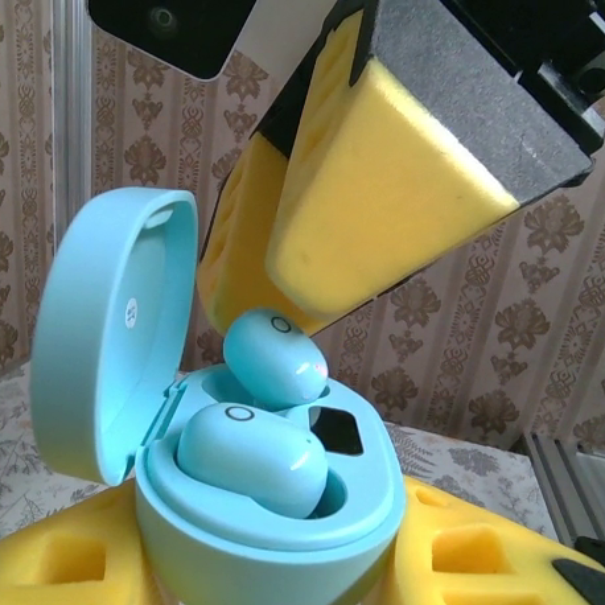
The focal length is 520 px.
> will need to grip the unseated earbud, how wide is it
20 millimetres
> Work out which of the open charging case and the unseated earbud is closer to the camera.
the open charging case
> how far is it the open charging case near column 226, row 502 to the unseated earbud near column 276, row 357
33 millimetres
